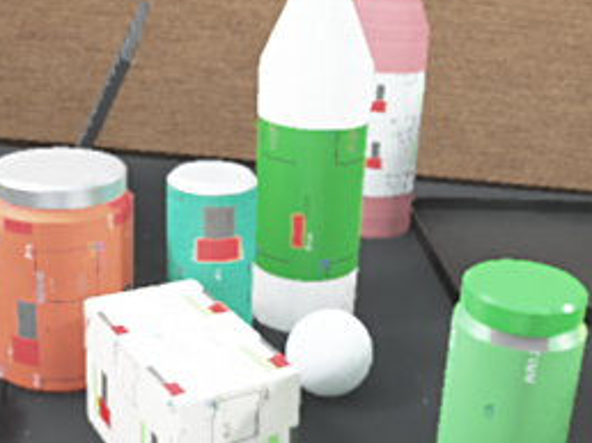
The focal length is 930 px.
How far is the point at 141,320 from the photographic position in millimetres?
499

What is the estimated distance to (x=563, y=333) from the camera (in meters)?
0.42

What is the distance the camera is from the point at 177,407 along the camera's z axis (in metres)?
0.42

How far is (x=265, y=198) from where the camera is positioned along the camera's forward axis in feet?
2.11

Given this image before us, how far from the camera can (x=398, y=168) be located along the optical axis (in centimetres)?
82.6

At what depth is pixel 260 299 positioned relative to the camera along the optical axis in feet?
2.20

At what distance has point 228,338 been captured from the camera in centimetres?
48.4
